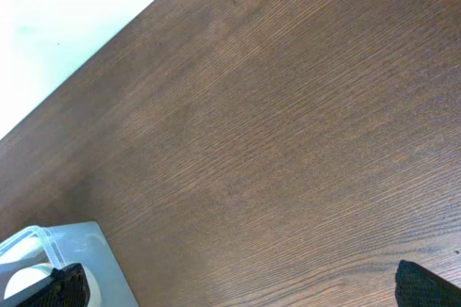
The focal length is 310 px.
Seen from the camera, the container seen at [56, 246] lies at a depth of 35.9 centimeters.
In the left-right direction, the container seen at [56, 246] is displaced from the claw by 21.3 centimeters to the left.
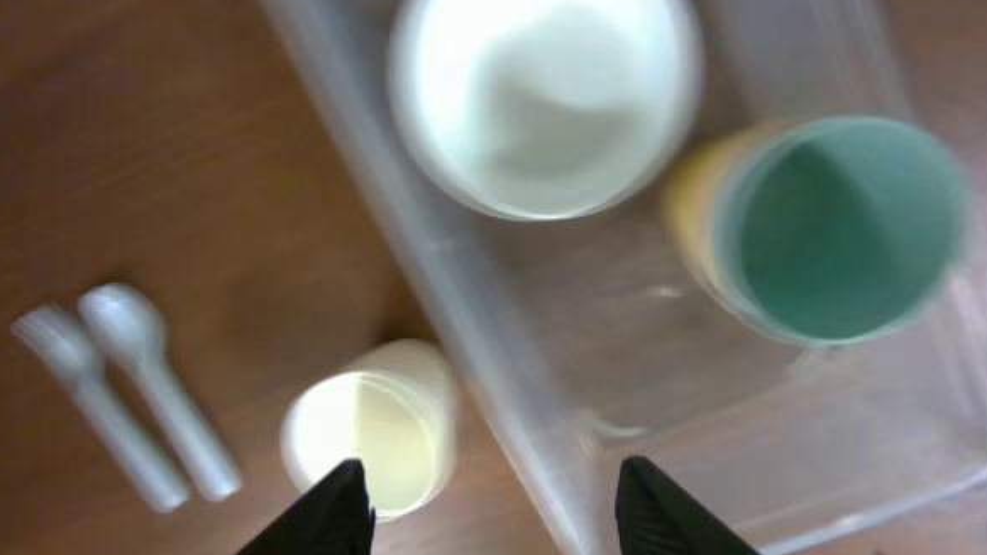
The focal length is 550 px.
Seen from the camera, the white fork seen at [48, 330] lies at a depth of 36.6 centimeters.
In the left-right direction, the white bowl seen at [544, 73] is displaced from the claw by 2.2 centimeters to the right.
